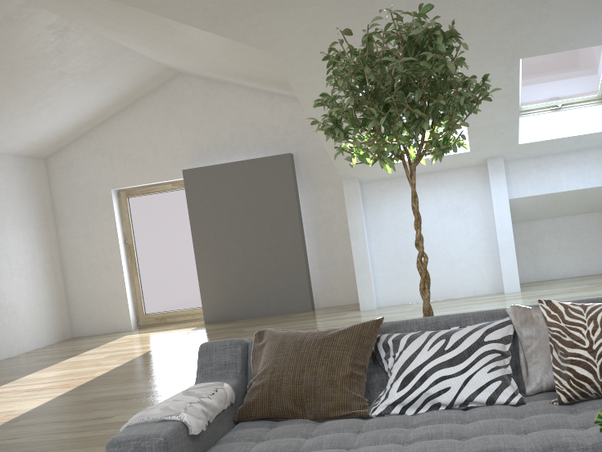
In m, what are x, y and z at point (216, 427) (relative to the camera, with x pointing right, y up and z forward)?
(-0.30, -0.72, 2.60)

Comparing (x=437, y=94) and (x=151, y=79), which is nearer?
(x=437, y=94)

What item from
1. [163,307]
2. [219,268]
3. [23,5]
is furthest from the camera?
[163,307]

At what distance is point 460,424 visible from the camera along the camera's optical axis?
91.6 inches

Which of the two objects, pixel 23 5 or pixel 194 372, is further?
pixel 23 5

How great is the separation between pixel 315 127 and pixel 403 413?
5.88m

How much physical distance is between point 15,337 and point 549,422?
929cm

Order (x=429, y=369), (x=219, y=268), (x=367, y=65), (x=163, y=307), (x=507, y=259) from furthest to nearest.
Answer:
(x=163, y=307) > (x=219, y=268) > (x=507, y=259) > (x=367, y=65) > (x=429, y=369)

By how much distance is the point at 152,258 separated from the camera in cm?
1135

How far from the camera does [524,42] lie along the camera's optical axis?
672 centimetres

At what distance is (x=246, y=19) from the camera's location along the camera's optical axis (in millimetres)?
6330

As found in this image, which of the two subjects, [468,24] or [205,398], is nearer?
[205,398]

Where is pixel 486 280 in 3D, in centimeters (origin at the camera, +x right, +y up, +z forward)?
(238, -70, 914)

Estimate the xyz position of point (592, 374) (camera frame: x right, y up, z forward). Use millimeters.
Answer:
(937, -478, 2257)

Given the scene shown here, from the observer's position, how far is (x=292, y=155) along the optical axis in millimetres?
10420

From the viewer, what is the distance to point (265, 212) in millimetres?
10362

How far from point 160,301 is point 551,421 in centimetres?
966

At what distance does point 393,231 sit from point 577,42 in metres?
3.51

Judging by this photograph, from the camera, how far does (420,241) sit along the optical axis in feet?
10.7

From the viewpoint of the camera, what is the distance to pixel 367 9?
6236 millimetres

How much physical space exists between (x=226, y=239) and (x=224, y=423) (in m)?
7.90

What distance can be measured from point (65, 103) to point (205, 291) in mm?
3147

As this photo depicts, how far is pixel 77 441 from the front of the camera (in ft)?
15.1
